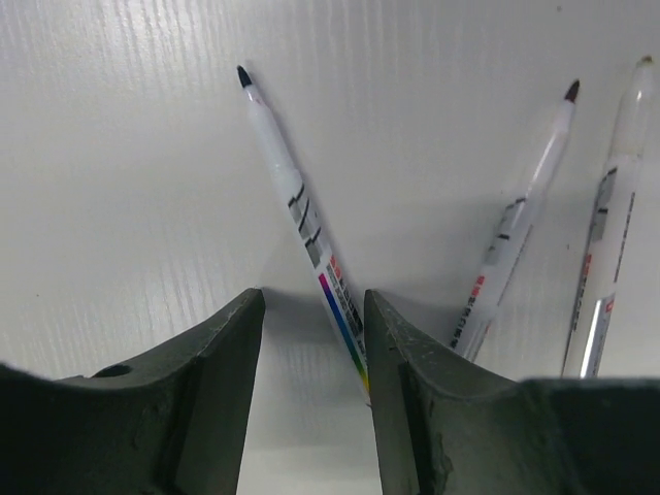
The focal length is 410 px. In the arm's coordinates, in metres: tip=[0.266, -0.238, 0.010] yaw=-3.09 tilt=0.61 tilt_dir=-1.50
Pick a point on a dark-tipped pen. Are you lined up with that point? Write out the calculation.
Dark-tipped pen: at (300, 206)
Where the gripper would land if lowered vertically: (332, 301)
Error right in the image ≈ -0.010 m
Error up in the image ≈ 0.035 m
Image right, in the arm's axes = (cos(yaw), sin(yaw)) = (cos(-3.09), sin(-3.09)) = (-0.999, -0.052)
Image up, in the arm's axes = (-sin(yaw), cos(yaw)) = (0.052, -0.999)
Move = error right · image right + error up · image up = -0.010 · (-0.999, -0.052) + 0.035 · (0.052, -0.999) = (0.012, -0.034) m
Goal = tip + move = (0.266, -0.238) + (0.012, -0.034) = (0.278, -0.272) m
Length of the move = √(0.012² + (-0.034)²) = 0.036 m
Lined up (within 0.02 m)? 0.036 ≥ 0.02, so no
